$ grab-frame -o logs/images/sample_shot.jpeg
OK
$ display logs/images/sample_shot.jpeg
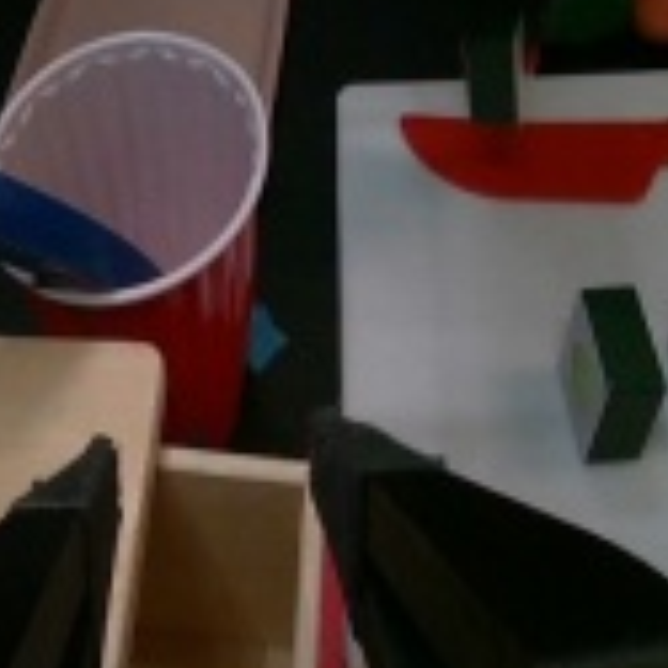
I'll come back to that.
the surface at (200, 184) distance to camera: 30.6 cm
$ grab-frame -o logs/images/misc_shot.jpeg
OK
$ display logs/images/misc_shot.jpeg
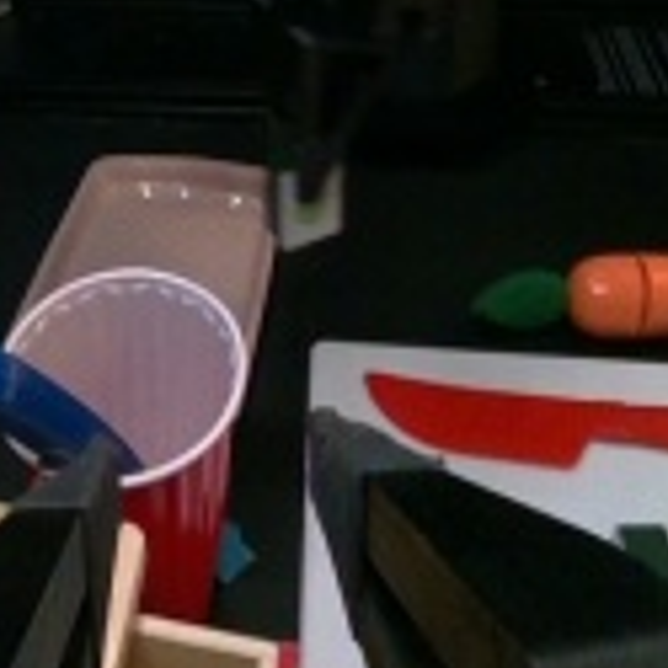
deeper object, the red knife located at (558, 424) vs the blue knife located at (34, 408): the red knife
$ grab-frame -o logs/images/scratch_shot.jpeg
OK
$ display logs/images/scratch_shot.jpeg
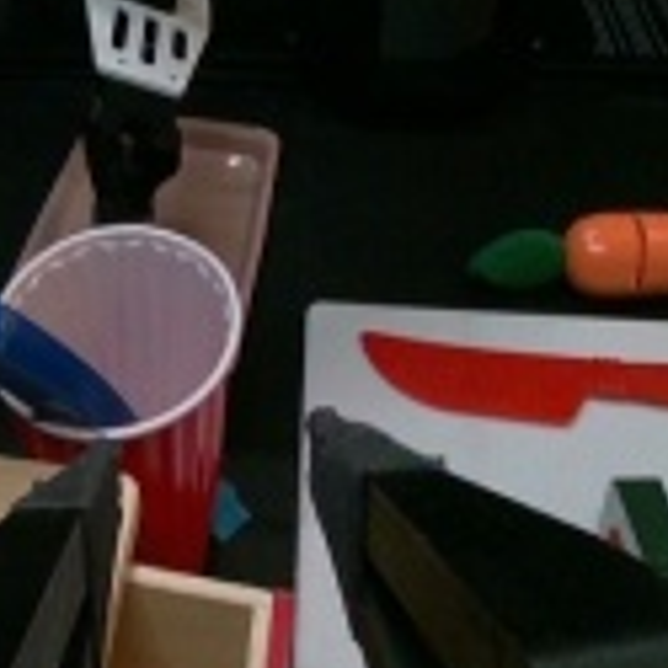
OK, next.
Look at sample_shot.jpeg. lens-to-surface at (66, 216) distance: 20.5 cm
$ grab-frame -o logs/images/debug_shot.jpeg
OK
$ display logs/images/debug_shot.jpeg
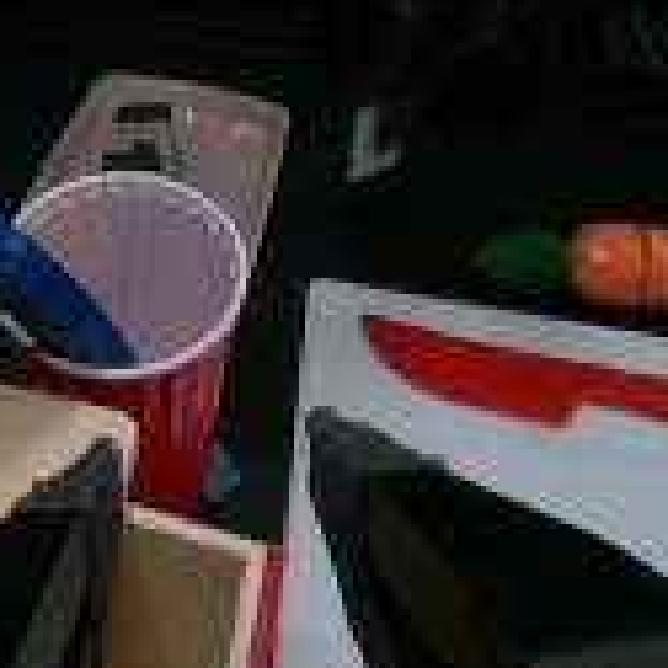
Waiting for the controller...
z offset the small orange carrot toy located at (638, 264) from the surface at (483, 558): 38.2 cm
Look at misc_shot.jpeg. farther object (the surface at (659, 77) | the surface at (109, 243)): the surface at (659, 77)
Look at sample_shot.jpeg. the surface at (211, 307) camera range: 25.0 cm
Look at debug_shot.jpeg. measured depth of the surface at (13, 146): 52.8 cm
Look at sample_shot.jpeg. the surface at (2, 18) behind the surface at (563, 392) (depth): 13.4 cm
